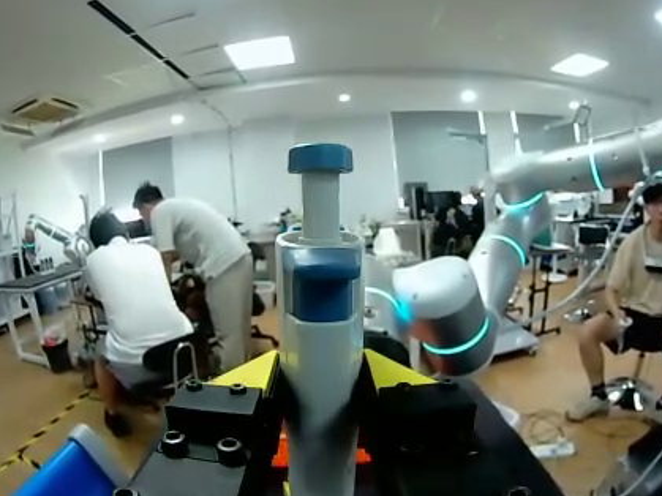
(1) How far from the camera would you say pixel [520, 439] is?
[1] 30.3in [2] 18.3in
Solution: [2]
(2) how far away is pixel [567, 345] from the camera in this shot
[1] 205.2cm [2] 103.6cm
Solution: [1]
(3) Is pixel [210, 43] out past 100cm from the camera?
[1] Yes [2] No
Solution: [1]
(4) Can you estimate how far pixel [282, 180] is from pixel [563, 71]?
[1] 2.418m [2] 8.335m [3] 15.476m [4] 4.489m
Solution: [4]
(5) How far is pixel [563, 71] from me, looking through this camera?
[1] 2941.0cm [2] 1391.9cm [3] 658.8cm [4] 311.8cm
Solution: [4]
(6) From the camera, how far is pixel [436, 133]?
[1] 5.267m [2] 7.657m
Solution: [1]
